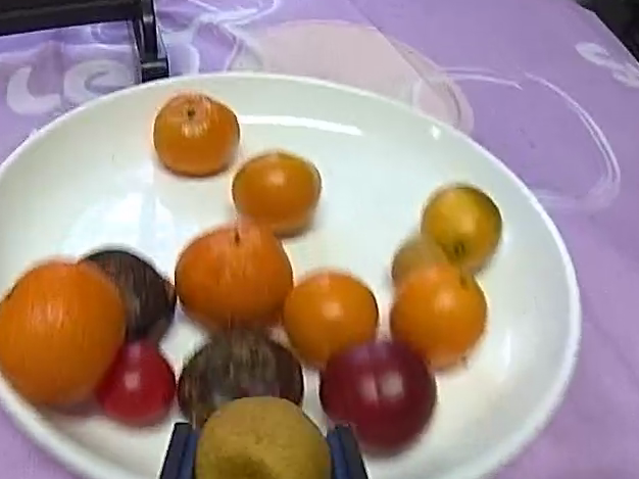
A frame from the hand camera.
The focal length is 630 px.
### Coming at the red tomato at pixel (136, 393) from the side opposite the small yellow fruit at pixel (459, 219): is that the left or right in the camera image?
left

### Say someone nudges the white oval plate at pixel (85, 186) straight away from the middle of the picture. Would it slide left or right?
left

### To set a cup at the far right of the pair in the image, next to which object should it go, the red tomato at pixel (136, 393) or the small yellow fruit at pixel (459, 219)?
the small yellow fruit

